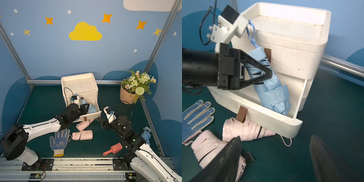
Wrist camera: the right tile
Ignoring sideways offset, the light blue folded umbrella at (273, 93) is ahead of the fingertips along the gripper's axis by 6.5 inches.
